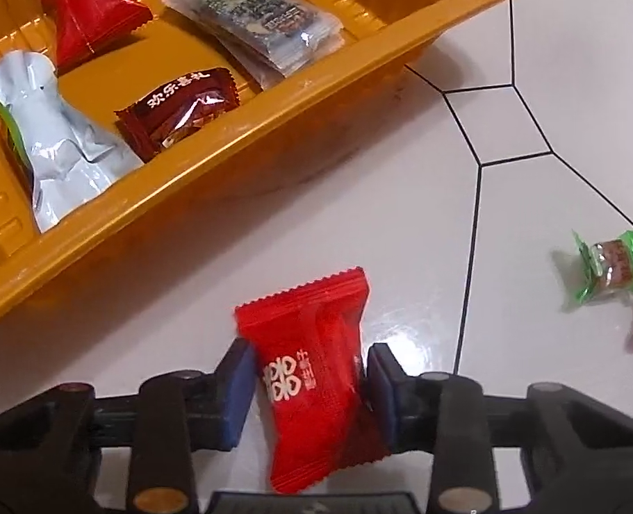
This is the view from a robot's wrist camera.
Figure out whether the point at [28, 195] or the point at [492, 136] is nearer the camera.
A. the point at [492, 136]
B. the point at [28, 195]
-> B. the point at [28, 195]
Figure out whether the point at [429, 77] or the point at [197, 164] is nearer the camera.
A. the point at [197, 164]
B. the point at [429, 77]
-> A. the point at [197, 164]
Figure out whether the point at [318, 323] or the point at [277, 169] is nearer the camera.
A. the point at [318, 323]
B. the point at [277, 169]
-> A. the point at [318, 323]
What's the distance from my viewpoint to the point at [274, 89]?
A. 1288 mm
B. 623 mm
C. 301 mm
D. 146 mm
-> D. 146 mm
Next, the distance between the point at [197, 164] and the point at [28, 195].
A. 109 mm
B. 61 mm
-> A. 109 mm
Checking: how far is the point at [318, 323] from the point at [492, 136]?
A. 139 mm
B. 206 mm
C. 306 mm
-> A. 139 mm
